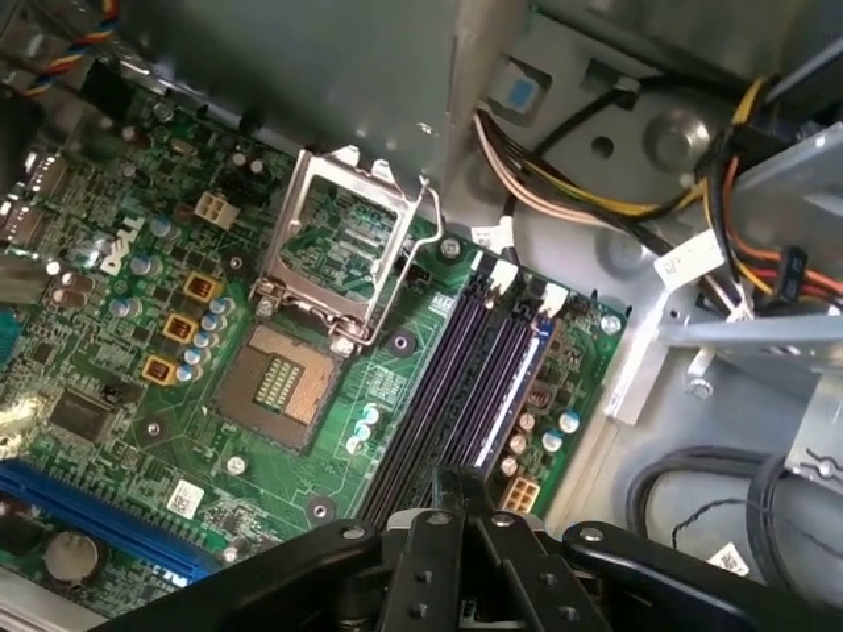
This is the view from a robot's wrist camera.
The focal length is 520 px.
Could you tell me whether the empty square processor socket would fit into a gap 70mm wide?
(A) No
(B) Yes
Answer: B
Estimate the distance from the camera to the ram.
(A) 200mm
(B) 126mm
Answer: A
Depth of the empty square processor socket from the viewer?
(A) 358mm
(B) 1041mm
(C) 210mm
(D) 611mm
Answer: C
